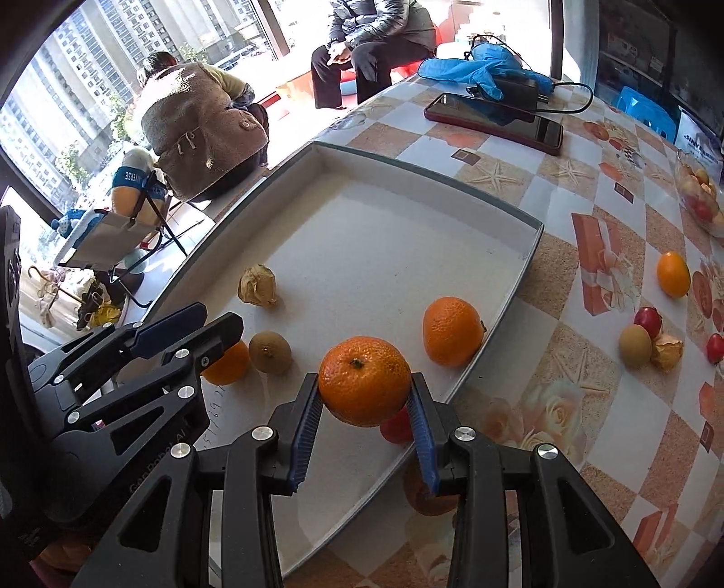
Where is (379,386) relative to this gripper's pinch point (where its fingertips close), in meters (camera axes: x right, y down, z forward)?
(0.004, -0.009, -0.032)

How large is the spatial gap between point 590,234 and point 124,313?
1.706 meters

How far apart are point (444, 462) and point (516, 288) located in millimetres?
96

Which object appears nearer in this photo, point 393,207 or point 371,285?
point 371,285

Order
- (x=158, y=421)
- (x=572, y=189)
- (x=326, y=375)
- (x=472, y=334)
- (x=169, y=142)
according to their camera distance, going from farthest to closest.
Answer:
(x=169, y=142)
(x=572, y=189)
(x=472, y=334)
(x=326, y=375)
(x=158, y=421)

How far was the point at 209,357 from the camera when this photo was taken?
119mm

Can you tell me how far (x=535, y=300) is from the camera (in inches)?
6.16

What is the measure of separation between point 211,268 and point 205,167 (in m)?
0.681

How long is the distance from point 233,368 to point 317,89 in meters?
1.564

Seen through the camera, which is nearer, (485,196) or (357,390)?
(357,390)

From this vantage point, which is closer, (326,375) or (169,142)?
(326,375)

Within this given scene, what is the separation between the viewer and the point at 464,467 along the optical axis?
6.7cm

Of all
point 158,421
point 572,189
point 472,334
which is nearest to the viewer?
point 158,421

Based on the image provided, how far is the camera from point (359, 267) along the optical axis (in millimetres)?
191

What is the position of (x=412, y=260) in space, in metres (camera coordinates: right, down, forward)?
(0.032, -0.033, 0.185)

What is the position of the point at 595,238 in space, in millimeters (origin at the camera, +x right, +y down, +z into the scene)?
(183, -56, 161)

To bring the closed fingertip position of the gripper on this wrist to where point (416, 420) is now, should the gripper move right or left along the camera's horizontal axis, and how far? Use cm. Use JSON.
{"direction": "right", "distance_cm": 1.8}

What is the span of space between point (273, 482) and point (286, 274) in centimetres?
16.1

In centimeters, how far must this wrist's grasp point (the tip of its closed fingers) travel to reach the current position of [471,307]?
6.3

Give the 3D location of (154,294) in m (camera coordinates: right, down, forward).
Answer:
(-1.013, -0.073, 1.064)

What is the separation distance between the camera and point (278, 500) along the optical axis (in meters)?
0.134

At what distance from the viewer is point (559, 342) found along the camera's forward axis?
0.141 m

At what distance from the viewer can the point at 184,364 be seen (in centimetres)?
9.9

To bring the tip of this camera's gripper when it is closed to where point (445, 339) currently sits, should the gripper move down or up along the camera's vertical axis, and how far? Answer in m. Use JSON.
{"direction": "up", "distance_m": 0.022}

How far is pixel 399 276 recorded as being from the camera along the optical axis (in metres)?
0.182

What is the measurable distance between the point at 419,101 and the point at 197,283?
0.335 metres

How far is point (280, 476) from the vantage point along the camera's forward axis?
2.48 inches
